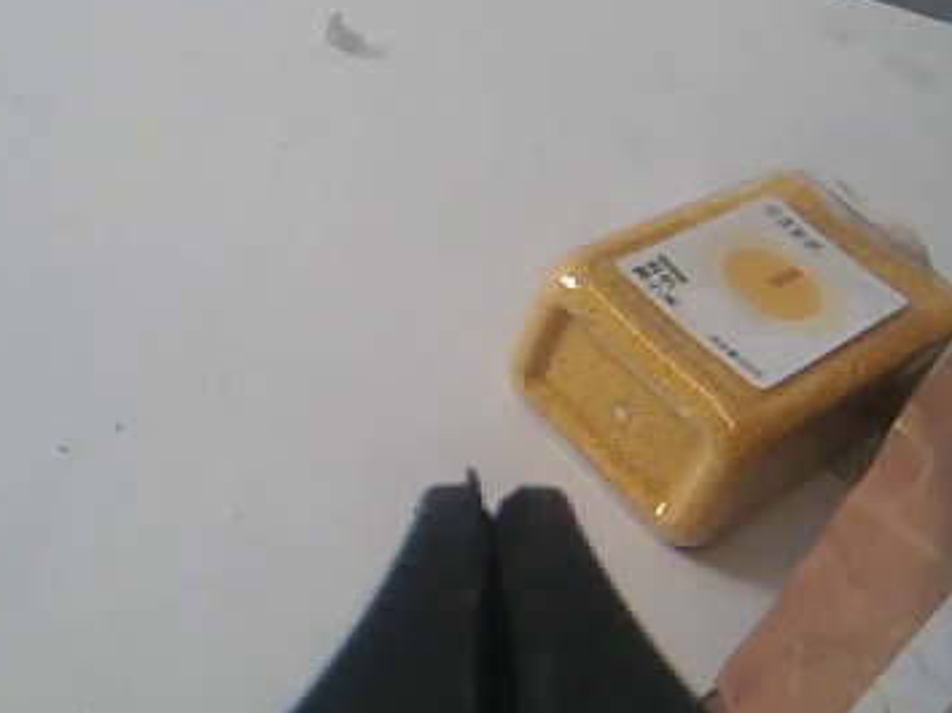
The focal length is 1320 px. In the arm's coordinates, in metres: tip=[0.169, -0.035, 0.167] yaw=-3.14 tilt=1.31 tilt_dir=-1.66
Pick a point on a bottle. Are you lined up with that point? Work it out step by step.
Bottle: pixel (735, 345)
Going straight down, the gripper lands: below the picture
Offset right in the picture ≈ 0.117 m
Offset up in the picture ≈ 0.204 m
Picture right, in the arm's axes = (cos(yaw), sin(yaw)) = (cos(-3.14), sin(-3.14)) = (-1.000, -0.002)
Picture up, in the arm's axes = (-sin(yaw), cos(yaw)) = (0.002, -1.000)
Move = offset right · picture right + offset up · picture up = 0.117 · (-1.000, -0.002) + 0.204 · (0.002, -1.000) = (-0.117, -0.204) m
Goal = tip + move = (0.169, -0.035) + (-0.117, -0.204) = (0.052, -0.239) m
Length of the move = √((-0.117)² + (-0.204)²) = 0.235 m
Lined up (within 0.02 m)? 0.235 ≥ 0.02, so no
